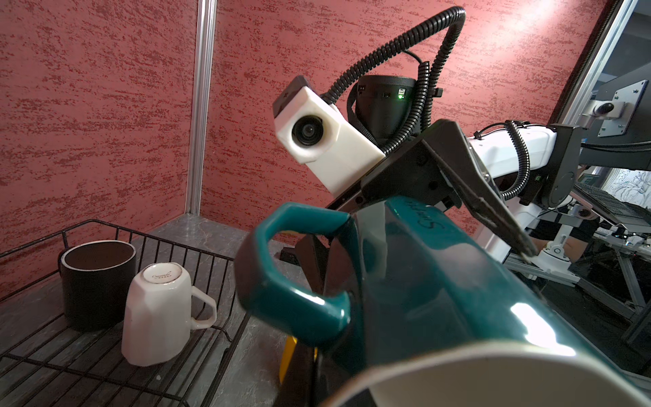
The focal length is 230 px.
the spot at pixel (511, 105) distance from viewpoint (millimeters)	636
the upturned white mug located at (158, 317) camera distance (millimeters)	299
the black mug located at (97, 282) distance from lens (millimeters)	317
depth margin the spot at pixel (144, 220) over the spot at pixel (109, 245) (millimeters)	263
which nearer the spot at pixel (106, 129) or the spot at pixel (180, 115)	spot at pixel (106, 129)
